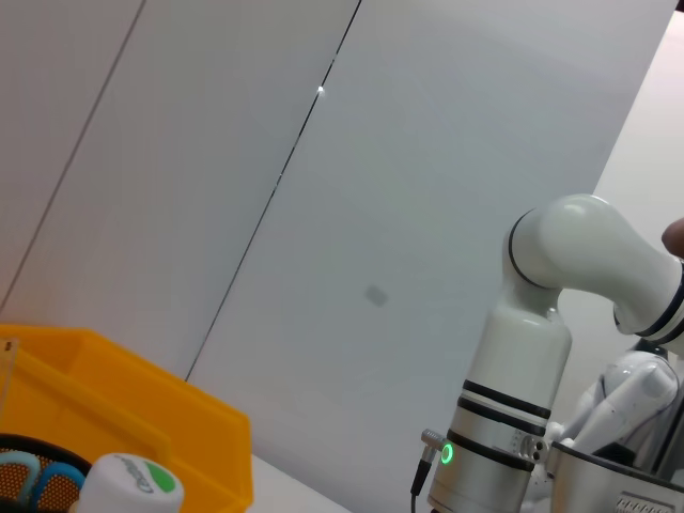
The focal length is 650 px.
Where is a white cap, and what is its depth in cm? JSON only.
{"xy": [128, 481], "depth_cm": 21.0}
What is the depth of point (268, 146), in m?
0.875
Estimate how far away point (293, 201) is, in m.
0.926
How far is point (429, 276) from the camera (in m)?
0.876
